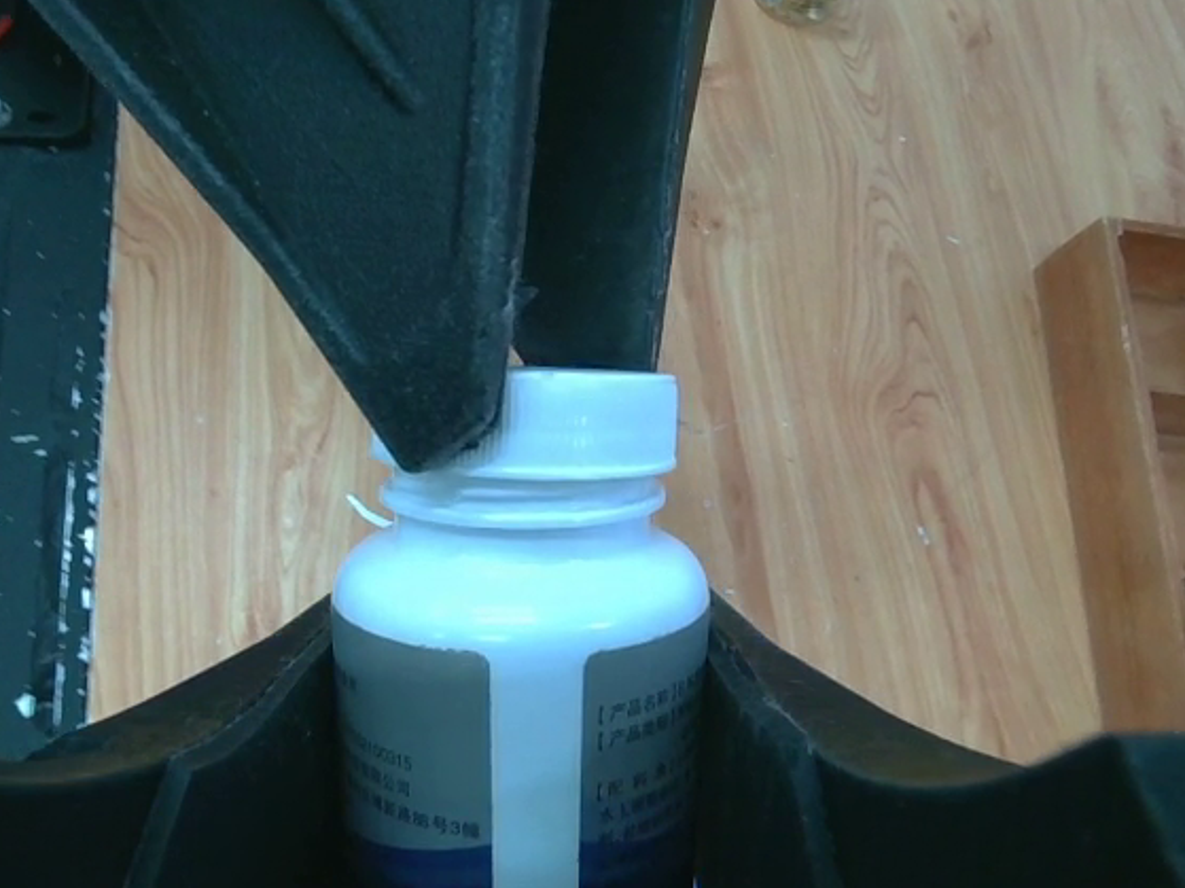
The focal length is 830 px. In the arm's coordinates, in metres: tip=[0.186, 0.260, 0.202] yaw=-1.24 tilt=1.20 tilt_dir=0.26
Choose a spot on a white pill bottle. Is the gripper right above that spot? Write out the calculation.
White pill bottle: pixel (520, 626)
Going straight down, the gripper lands at: (528, 596)
Offset right in the image: about -0.009 m
Offset up in the image: about -0.014 m
Image right, in the arm's axes = (cos(yaw), sin(yaw)) = (cos(-1.24), sin(-1.24)) = (0.325, -0.946)
Image up, in the arm's axes = (-sin(yaw), cos(yaw)) = (0.946, 0.325)
Move = offset right * image right + offset up * image up = -0.009 * (0.325, -0.946) + (-0.014) * (0.946, 0.325) = (-0.016, 0.004) m
Goal = tip + move = (0.186, 0.260) + (-0.016, 0.004) = (0.170, 0.264) m
Distance to move = sqrt((-0.016)^2 + 0.004^2) = 0.016 m
Lined up (within 0.02 m)? 0.016 < 0.02, so yes
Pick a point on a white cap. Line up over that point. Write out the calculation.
White cap: pixel (573, 424)
Going straight down, the gripper lands at: (528, 596)
Offset right in the image: about -0.003 m
Offset up in the image: about 0.009 m
Image right, in the arm's axes = (cos(yaw), sin(yaw)) = (cos(-1.24), sin(-1.24)) = (0.325, -0.946)
Image up, in the arm's axes = (-sin(yaw), cos(yaw)) = (0.946, 0.325)
Move = offset right * image right + offset up * image up = -0.003 * (0.325, -0.946) + 0.009 * (0.946, 0.325) = (0.008, 0.006) m
Goal = tip + move = (0.186, 0.260) + (0.008, 0.006) = (0.194, 0.266) m
Distance to move = sqrt(0.008^2 + 0.006^2) = 0.010 m
Lined up before moving (within 0.02 m)? 0.010 < 0.02, so yes
